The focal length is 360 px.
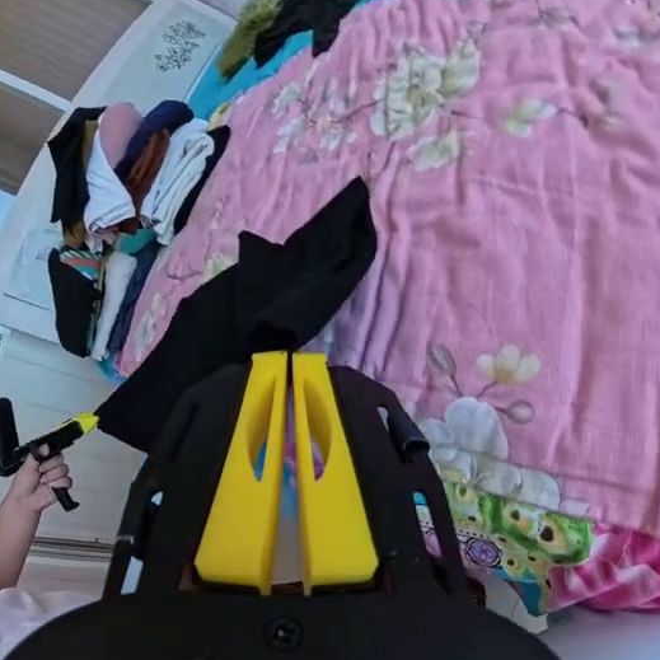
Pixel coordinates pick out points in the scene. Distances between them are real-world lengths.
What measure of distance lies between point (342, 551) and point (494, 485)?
8.85 inches

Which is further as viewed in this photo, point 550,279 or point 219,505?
point 550,279

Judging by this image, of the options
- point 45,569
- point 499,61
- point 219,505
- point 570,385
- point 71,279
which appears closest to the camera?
point 219,505

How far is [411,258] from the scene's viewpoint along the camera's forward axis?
33.8 cm

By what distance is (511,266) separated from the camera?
264 millimetres

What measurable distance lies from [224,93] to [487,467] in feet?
4.674

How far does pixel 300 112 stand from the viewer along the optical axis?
630 mm

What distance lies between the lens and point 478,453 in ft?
0.805

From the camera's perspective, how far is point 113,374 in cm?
99.1

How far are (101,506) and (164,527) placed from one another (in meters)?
1.897

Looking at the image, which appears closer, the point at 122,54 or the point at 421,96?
the point at 421,96

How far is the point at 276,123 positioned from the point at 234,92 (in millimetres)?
567

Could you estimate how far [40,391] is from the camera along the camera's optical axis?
3.944 ft

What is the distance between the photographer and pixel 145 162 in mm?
761

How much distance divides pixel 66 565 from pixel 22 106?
2.162 m

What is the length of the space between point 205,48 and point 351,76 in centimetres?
158.9

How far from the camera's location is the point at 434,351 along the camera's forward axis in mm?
290

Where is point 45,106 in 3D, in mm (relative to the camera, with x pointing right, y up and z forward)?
(-1252, 1063, 1114)

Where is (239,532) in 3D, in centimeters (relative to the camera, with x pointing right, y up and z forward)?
(-1.7, -3.9, 6.1)

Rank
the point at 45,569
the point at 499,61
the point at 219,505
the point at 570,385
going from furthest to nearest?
the point at 45,569 > the point at 499,61 > the point at 570,385 > the point at 219,505

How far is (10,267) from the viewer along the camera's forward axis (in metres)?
1.023

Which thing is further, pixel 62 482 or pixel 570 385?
pixel 62 482

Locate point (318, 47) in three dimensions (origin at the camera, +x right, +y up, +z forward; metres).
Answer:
(-0.008, 0.646, 0.679)
